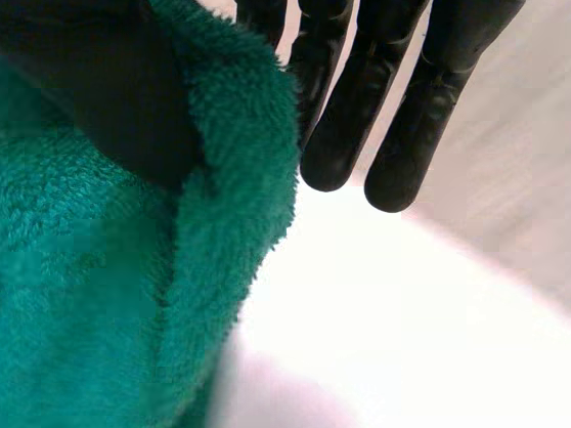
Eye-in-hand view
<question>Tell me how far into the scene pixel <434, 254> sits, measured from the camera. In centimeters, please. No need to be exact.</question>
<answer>48 cm</answer>
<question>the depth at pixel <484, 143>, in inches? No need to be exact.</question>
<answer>21 in</answer>
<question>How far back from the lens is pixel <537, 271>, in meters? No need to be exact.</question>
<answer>0.51 m</answer>
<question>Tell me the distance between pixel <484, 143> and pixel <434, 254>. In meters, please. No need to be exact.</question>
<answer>0.17 m</answer>
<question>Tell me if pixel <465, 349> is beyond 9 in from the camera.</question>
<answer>yes</answer>
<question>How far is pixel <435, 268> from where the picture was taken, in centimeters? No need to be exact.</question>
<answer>45 cm</answer>
